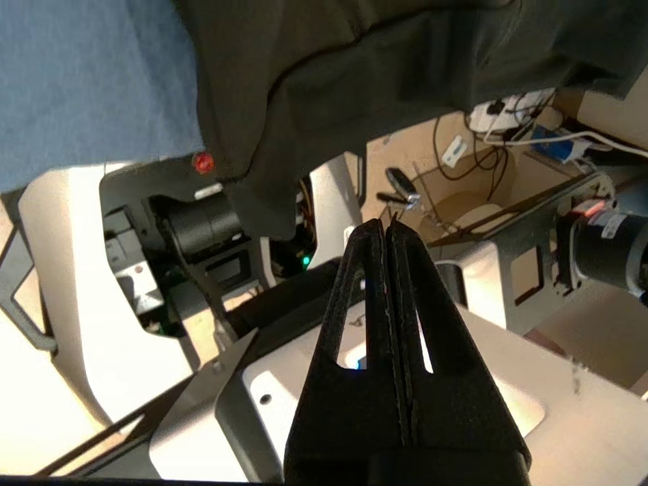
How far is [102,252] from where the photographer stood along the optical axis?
1.944 ft

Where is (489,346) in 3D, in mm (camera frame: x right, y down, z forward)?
(114, 72, 303)

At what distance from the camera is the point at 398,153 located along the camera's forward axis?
123.9 centimetres

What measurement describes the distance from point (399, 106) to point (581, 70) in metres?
0.184

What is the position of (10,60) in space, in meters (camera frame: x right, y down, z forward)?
(-0.115, -0.067, 0.168)

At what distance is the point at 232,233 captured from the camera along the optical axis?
29.98 inches

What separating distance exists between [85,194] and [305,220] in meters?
0.395

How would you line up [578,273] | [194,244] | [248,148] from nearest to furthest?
[248,148]
[578,273]
[194,244]

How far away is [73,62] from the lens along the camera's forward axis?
0.180 metres

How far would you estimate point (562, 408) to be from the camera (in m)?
0.244

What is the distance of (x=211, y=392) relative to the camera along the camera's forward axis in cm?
35.0

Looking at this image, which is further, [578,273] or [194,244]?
[194,244]

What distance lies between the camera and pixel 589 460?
0.215 m

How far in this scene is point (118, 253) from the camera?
2.124ft

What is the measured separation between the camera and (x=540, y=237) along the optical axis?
1.568 feet

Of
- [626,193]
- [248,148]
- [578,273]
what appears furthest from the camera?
[626,193]

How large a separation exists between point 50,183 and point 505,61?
0.487 m

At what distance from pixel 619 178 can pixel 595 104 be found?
23.1cm

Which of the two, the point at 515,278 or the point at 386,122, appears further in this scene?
the point at 515,278

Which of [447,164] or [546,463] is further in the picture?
[447,164]

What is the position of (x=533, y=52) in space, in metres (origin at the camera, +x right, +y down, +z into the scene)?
(0.155, -0.142, 0.325)

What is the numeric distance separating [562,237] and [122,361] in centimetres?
64.1

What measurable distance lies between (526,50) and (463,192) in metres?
1.158
